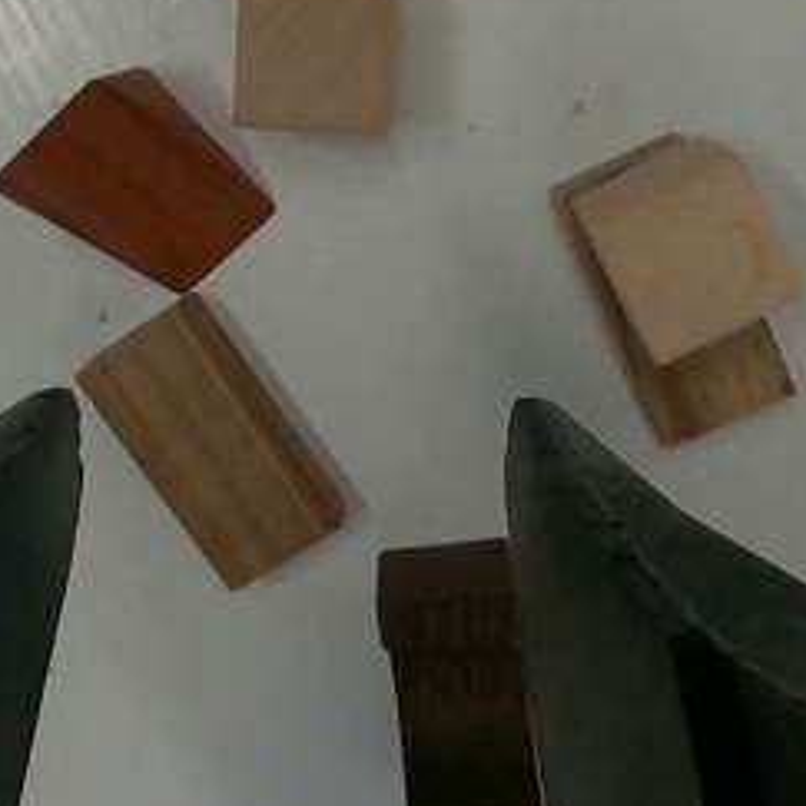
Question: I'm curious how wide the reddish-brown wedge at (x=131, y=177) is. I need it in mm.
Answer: 33

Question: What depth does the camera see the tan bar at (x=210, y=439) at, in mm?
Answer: 278

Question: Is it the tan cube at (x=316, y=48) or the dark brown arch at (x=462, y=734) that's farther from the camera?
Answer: dark brown arch

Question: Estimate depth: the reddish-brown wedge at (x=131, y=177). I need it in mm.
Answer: 258

